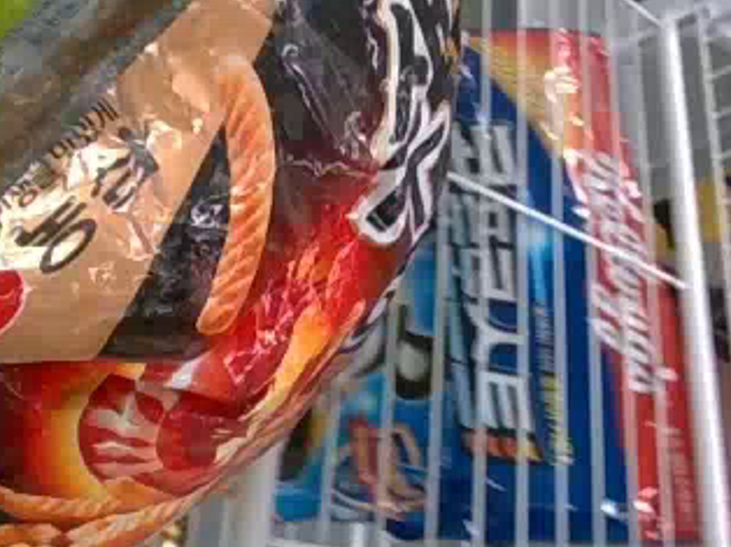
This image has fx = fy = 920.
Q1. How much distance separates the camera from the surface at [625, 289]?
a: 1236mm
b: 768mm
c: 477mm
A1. c

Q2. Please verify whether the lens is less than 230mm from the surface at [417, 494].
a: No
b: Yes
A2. a

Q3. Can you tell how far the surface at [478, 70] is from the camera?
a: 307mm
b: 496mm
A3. b

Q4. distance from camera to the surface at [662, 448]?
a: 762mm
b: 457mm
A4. b

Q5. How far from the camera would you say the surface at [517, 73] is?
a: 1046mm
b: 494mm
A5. b

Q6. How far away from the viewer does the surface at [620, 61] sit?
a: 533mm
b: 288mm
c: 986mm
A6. a

